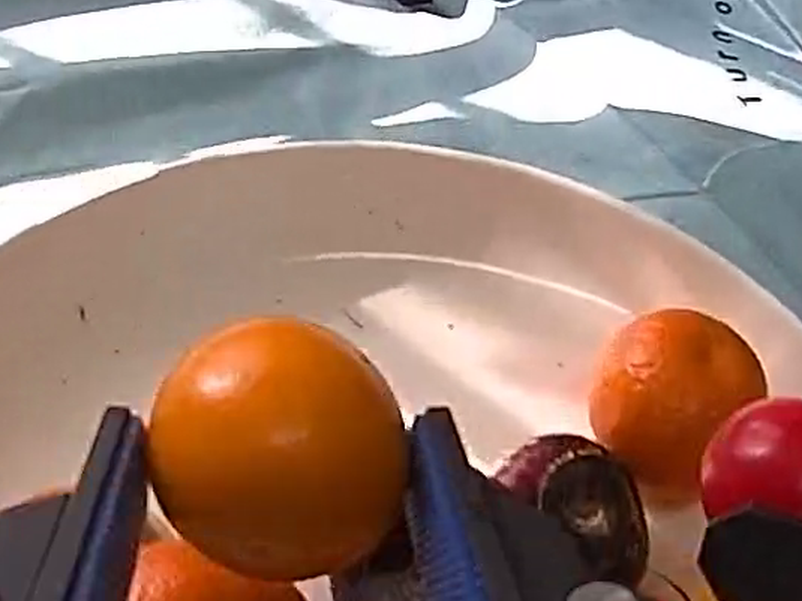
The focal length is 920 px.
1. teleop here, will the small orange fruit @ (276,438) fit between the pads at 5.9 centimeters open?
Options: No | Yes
Yes
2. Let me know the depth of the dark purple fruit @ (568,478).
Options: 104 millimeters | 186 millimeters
186 millimeters
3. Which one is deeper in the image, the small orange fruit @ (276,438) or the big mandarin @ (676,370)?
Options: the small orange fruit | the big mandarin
the big mandarin
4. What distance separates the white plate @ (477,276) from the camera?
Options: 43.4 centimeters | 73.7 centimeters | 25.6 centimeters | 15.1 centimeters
25.6 centimeters
